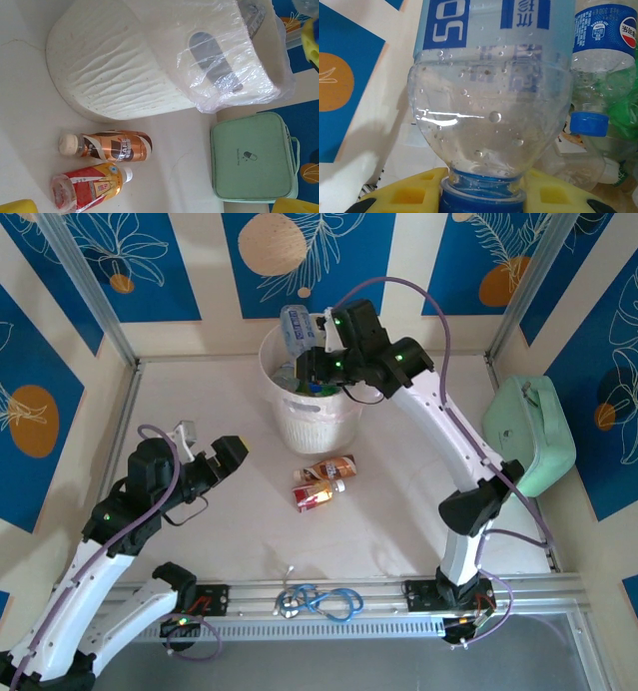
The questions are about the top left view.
* **the brown-labelled bottle @ (111,147) - width:** 5.0 cm
* **the brown-labelled bottle @ (111,147) real-world length:** 16.5 cm
* **the brown-labelled bottle @ (111,147) distance to camera:** 38.4 cm
* **the red-labelled bottle @ (87,188) depth estimate:** 32.2 cm
